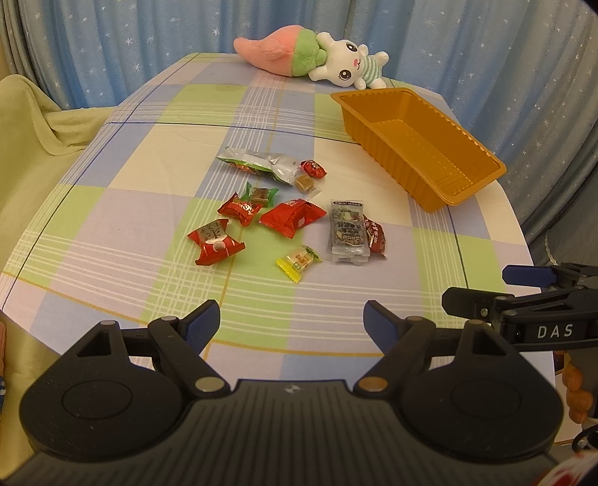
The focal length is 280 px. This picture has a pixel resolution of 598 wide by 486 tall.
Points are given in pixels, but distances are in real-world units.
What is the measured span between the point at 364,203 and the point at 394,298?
140mm

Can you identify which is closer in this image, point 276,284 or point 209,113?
point 276,284

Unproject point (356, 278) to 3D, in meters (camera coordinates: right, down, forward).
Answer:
(0.072, 0.046, 0.304)

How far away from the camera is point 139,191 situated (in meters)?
0.349

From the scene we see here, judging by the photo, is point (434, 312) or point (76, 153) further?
point (76, 153)

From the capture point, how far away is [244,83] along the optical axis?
1.845ft

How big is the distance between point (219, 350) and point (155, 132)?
0.392 metres

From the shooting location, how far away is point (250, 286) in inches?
11.27

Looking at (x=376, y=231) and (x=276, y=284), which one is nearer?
(x=276, y=284)

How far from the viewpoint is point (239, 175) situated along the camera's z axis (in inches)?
15.07

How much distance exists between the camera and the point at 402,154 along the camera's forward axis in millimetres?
344

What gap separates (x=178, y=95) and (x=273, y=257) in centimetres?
45.3

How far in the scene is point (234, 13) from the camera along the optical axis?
64.4 centimetres

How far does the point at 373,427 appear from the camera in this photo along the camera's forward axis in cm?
4.6

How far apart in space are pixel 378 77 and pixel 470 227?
448mm

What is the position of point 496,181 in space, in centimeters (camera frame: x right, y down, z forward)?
(42.1, -11.4, 45.6)

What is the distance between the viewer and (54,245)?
10.99 inches

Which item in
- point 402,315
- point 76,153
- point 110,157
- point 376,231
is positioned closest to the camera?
point 402,315

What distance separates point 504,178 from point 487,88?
53.7 cm

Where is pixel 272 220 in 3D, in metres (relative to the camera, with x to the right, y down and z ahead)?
(-0.023, -0.020, 0.321)

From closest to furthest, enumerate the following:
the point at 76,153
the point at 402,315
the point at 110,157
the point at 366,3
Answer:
the point at 402,315 < the point at 110,157 < the point at 366,3 < the point at 76,153

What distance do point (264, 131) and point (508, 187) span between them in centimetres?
126.8

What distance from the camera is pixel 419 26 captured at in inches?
23.23
